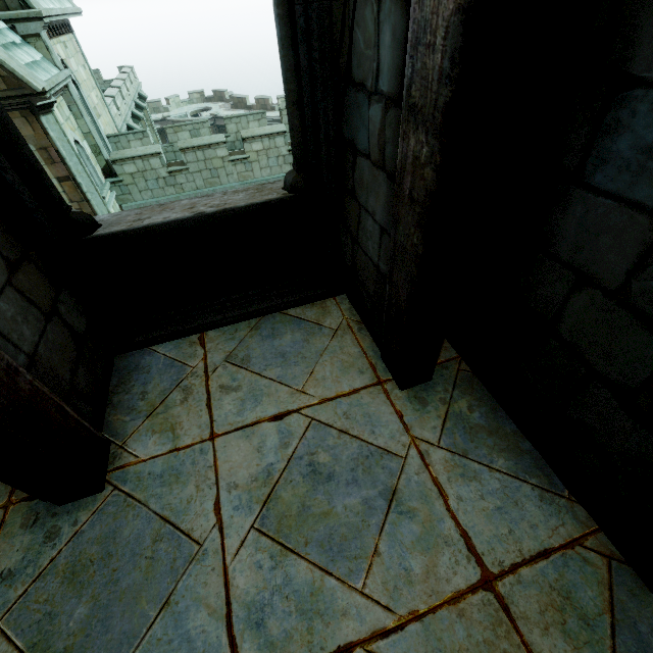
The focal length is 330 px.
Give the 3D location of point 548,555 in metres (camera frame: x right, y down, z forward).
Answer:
(1.09, 1.13, 1.61)

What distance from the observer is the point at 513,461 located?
1.92 meters

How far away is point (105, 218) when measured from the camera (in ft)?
8.49

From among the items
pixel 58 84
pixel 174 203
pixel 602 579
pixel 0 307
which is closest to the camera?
pixel 602 579

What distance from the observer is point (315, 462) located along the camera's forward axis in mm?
1994

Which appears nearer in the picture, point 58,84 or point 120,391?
point 120,391

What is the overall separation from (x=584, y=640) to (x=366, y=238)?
2245 mm

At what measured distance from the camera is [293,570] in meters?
1.63

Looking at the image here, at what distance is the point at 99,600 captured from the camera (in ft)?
5.24

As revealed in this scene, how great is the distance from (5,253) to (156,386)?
119cm

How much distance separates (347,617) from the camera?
1.50 meters

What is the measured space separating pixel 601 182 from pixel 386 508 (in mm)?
1789

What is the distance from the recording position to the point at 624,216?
1184 mm

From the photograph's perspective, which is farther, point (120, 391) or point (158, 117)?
point (158, 117)

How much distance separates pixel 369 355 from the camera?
2.54 meters

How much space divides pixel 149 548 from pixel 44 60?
1651cm

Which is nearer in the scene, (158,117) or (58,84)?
(58,84)

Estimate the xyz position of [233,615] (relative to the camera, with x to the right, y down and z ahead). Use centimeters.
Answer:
(-44, 135, 153)

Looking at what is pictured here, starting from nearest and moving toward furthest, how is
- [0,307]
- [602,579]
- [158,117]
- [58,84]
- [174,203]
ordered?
[602,579] < [0,307] < [174,203] < [58,84] < [158,117]

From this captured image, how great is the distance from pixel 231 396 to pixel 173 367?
59 centimetres

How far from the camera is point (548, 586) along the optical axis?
1527 millimetres

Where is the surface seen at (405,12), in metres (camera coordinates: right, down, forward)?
(0.29, -1.15, 1.20)

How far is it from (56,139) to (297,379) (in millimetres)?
13850
